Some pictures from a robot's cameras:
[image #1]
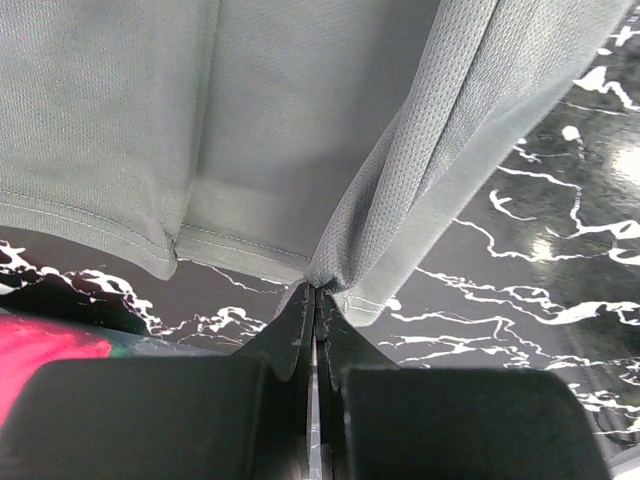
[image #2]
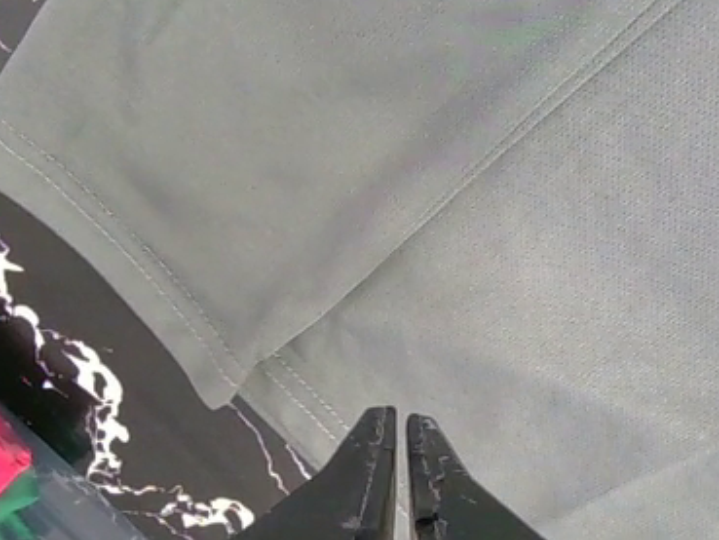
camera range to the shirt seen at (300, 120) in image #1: 6.1 in
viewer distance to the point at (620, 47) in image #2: 7.8 in
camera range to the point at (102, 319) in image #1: 9.7 in
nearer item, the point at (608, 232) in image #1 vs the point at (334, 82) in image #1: The point at (334, 82) in image #1
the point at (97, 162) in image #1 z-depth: 6.8 in
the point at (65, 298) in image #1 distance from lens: 9.3 in
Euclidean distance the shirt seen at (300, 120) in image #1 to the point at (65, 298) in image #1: 7.3 in
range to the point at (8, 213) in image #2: 10.7 in
